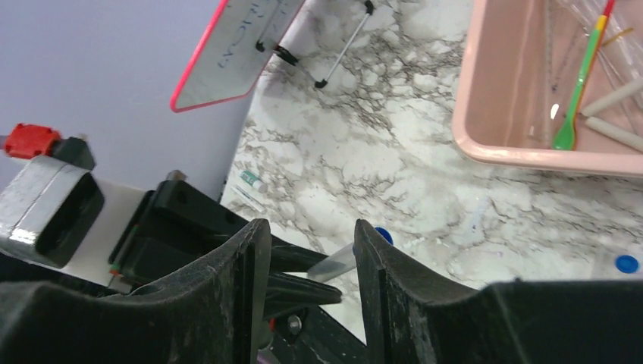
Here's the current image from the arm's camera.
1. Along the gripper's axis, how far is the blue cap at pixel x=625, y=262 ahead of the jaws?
approximately 2.0 in
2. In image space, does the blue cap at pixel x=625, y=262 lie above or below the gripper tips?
below
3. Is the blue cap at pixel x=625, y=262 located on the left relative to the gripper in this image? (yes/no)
no
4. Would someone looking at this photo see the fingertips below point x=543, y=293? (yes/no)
no
